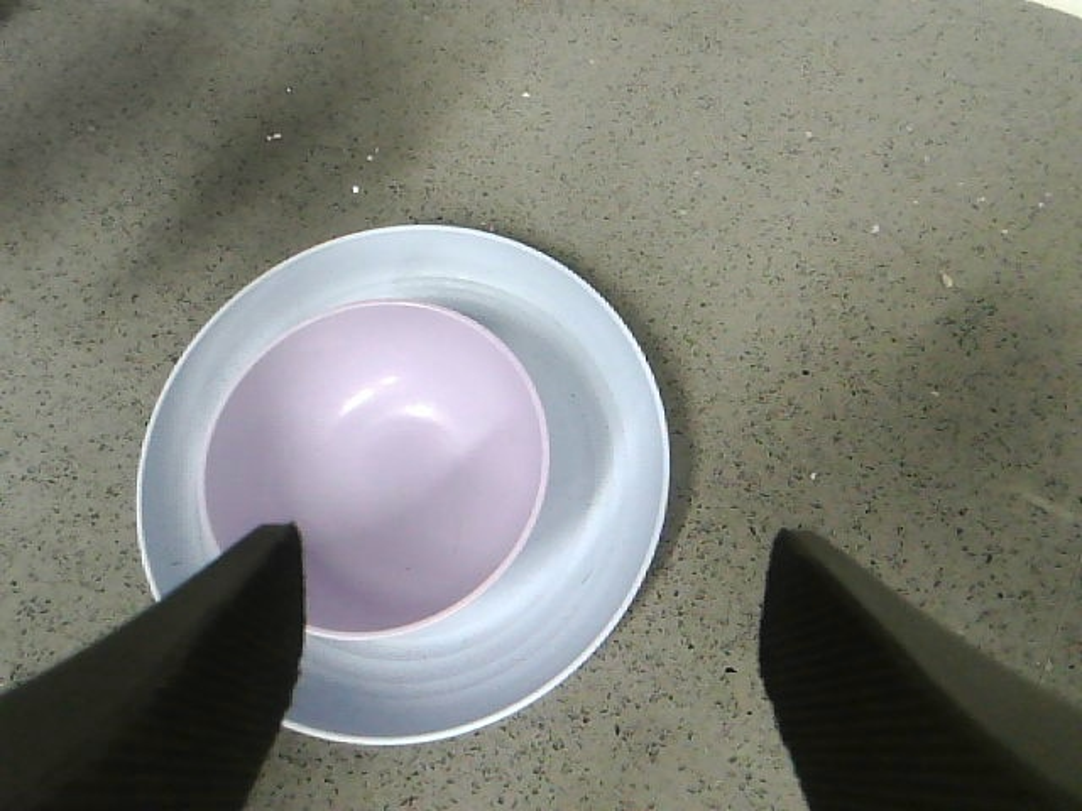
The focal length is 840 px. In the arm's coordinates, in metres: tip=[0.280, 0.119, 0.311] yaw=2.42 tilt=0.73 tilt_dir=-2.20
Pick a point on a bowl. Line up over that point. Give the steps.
Bowl: at (384, 426)
Spot straight below the gripper: (574, 651)
Error right in the image ≈ -0.085 m
Error up in the image ≈ 0.097 m
Image right, in the arm's axes = (cos(yaw), sin(yaw)) = (cos(2.42), sin(2.42)) = (-0.751, 0.661)
Image up, in the arm's axes = (-sin(yaw), cos(yaw)) = (-0.661, -0.751)
Move = error right × image right + error up × image up = -0.085 × (-0.751, 0.661) + 0.097 × (-0.661, -0.751) = (0.000, -0.129) m
New position = tip + move = (0.280, 0.119) + (0.000, -0.129) = (0.280, -0.010) m
Length of the move = √(0.000² + (-0.129)²) = 0.129 m
Already lined up (within 0.02 m)? 0.129 ≥ 0.02, so no
